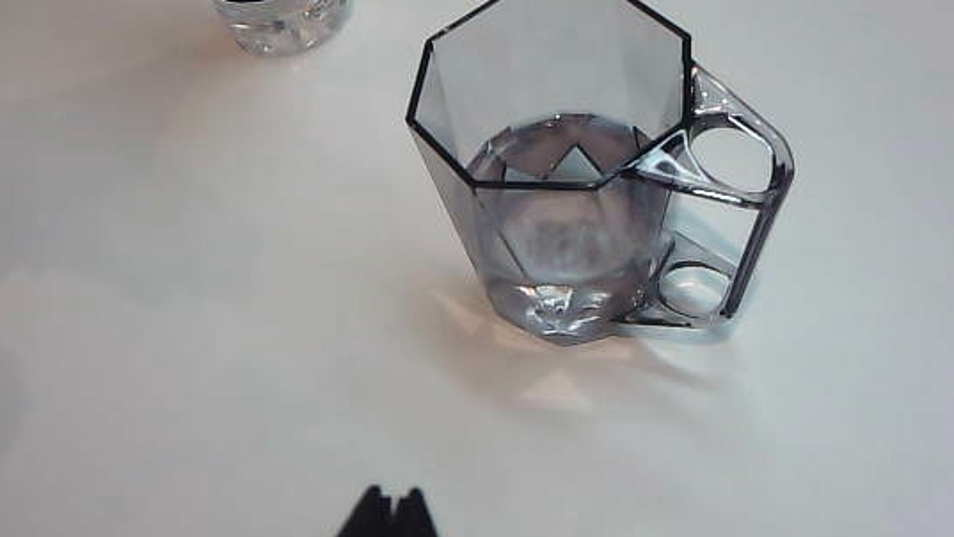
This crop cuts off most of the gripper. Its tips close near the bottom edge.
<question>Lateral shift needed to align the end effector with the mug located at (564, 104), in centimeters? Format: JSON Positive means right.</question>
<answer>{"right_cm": 3.6}</answer>
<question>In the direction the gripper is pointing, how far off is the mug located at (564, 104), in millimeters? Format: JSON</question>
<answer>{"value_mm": 191}</answer>
